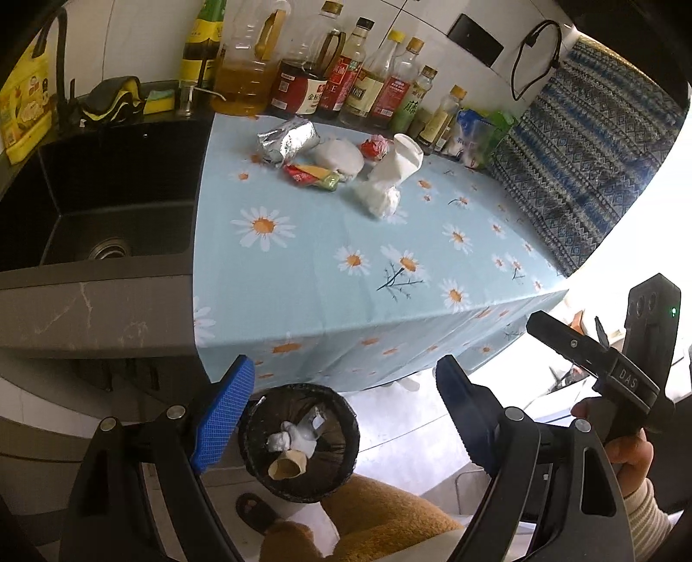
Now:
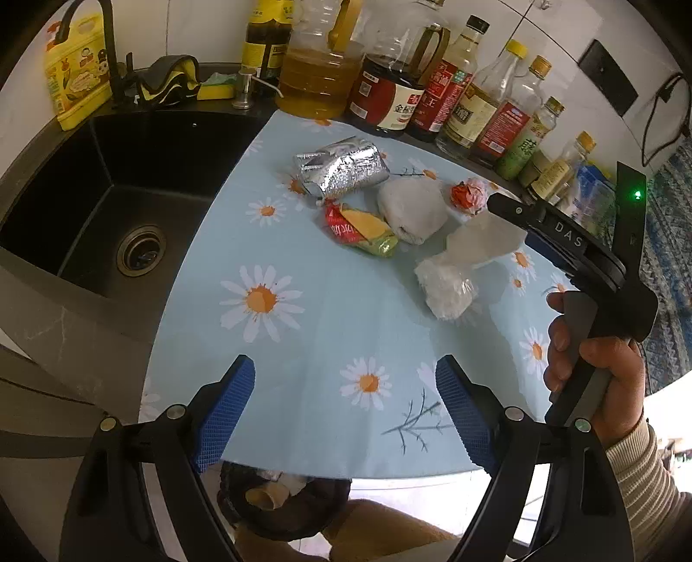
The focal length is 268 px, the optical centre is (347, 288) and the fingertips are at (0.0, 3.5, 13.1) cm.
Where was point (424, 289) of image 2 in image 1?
[366, 202]
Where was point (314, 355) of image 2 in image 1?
[312, 250]
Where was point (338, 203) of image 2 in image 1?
[290, 164]
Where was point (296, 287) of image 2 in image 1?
[284, 215]
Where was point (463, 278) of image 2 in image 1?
[390, 186]
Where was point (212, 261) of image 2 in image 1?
[217, 211]
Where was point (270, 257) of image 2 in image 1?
[259, 201]
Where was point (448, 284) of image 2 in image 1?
[381, 192]
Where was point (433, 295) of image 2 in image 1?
[373, 204]
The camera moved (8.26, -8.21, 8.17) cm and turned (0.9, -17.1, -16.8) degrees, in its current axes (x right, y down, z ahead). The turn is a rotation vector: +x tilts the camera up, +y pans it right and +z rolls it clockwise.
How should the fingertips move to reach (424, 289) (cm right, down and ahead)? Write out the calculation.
In image 1: (366, 202)
Lens distortion: too large to triangulate
Depth by eye ~ 22.8 cm
Right of the camera ~ 6.8 cm
Down from the camera ~ 0.1 cm
From the fingertips = (right, down, depth) - fingertips = (6.8, 0.1, 22.8) - (0.0, 3.5, 13.1) = (6.8, -3.4, 9.7) cm
If I closed now, would that point be between the fingertips? no
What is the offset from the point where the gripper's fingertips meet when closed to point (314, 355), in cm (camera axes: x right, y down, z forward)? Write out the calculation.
In image 1: (312, 250)
Lens distortion: small
Corrected for the turn = (312, 250) rotated by (-0.9, 17.1, 16.8) degrees = (404, 257)
Parallax in y = 257 - 355 = -98 px
Pixels from centre = 257 - 288 = -31 px
Depth = (focal length * move down - pixels from centre * move ahead) / parallax = (268 * (-8.21) - (-31) * 8.17) / (-98) = (-2200.28 - (-253.27)) / (-98) = -1947.01 / (-98) = 19.9 cm
Right of the camera = (x - centre x) * depth / focal length = (314 - 347) * 19.9 / 268 = -2.5 cm
Down from the camera = (y - centre y) * depth / focal length = (355 - 288) * 19.9 / 268 = 5.0 cm
From the fingertips = (right, down, depth) - fingertips = (-2.5, 5.0, 19.9) - (0.0, 3.5, 13.1) = (-2.5, 1.5, 6.8) cm
If I closed now, would that point be between the fingertips? no
